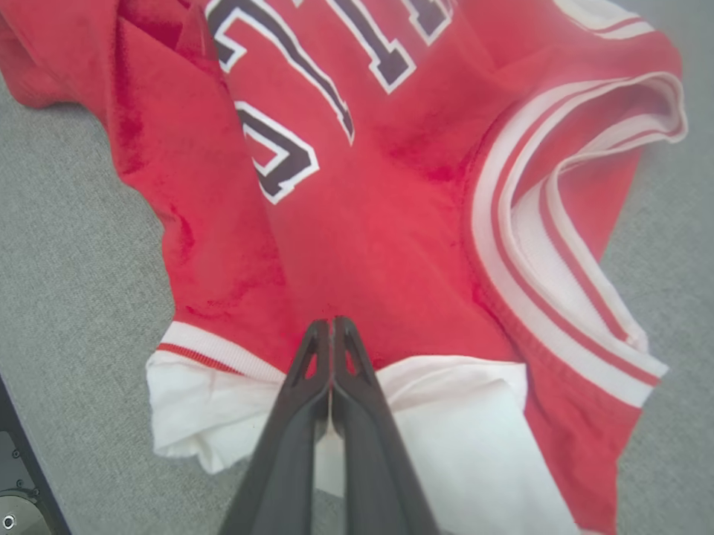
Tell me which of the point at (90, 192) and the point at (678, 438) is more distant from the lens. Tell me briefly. The more distant is the point at (90, 192).
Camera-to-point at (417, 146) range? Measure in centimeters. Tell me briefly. I'd estimate 14.0 centimeters.
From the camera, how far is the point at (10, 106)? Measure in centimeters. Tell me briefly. That's 18.7 centimeters.
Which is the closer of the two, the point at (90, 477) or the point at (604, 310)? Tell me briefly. the point at (604, 310)
